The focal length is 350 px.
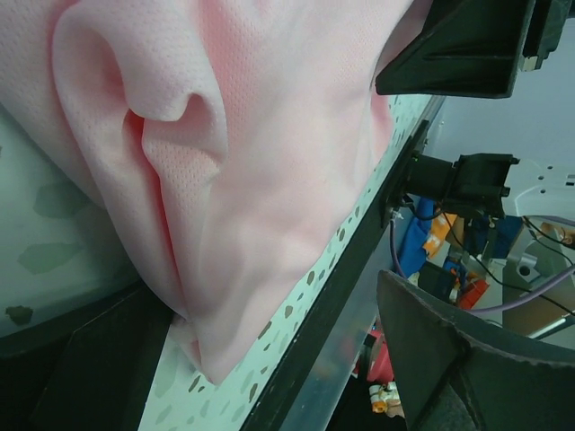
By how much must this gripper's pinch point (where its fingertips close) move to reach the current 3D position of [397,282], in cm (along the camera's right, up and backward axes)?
(4.5, 0.2, 2.5)

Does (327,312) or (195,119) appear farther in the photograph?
(327,312)

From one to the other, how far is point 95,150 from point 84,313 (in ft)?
0.14

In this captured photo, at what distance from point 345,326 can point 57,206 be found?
51.5 centimetres

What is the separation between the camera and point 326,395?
0.62m

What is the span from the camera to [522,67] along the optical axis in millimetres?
208

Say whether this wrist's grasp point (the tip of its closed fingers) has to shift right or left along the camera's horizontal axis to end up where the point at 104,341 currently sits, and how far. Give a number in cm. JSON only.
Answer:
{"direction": "left", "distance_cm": 4.2}

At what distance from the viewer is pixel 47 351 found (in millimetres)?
70

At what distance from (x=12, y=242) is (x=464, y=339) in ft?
0.38

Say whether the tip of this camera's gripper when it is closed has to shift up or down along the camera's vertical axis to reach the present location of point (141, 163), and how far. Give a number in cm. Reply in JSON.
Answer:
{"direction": "up", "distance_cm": 3.9}

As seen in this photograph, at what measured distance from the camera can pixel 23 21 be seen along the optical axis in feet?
0.24

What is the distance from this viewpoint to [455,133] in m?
0.79

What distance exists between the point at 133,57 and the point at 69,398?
3.00 inches

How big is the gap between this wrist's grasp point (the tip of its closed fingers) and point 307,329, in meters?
0.25

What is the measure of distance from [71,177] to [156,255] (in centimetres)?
3.2

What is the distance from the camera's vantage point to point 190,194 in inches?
3.89

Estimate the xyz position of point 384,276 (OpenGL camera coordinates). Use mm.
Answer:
(35, -22, -136)

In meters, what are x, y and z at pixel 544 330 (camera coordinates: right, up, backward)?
(0.503, -0.226, -0.695)

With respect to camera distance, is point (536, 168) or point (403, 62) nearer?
point (403, 62)

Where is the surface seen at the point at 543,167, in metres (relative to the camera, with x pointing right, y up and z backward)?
(0.314, 0.064, -0.436)

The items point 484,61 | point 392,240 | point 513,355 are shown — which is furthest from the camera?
point 392,240

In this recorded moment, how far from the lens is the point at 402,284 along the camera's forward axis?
12.1 cm

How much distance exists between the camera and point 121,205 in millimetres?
95

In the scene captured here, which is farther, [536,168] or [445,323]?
[536,168]

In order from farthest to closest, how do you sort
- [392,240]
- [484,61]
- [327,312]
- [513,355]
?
[392,240], [327,312], [484,61], [513,355]

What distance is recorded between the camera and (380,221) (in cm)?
51.8
